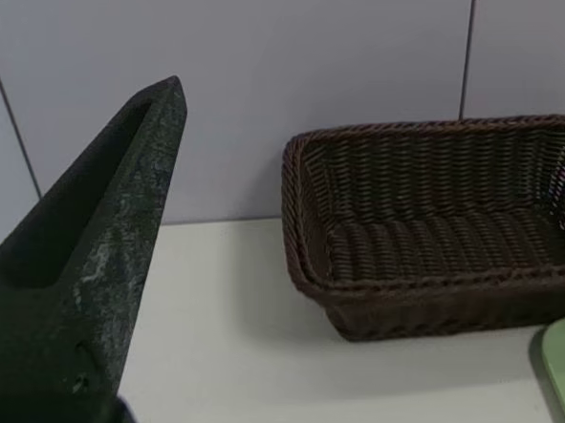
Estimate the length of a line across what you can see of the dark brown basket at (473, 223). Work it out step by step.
Physical size ≈ 18.6 cm
Edge pixels: (472, 121), (487, 327)
Size in the image = sqrt((487 - 472)^2 + (327 - 121)^2) = 207 px
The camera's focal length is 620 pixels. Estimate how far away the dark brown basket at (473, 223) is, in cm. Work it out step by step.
Depth = focal length * physical size / size in the image = 620 * 18.6 / 207 = 55.7 cm
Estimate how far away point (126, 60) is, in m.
0.523
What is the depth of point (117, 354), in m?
0.084
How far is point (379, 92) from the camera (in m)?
0.566
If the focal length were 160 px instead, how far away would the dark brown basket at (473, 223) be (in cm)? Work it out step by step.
Depth = focal length * physical size / size in the image = 160 * 18.6 / 207 = 14.4 cm
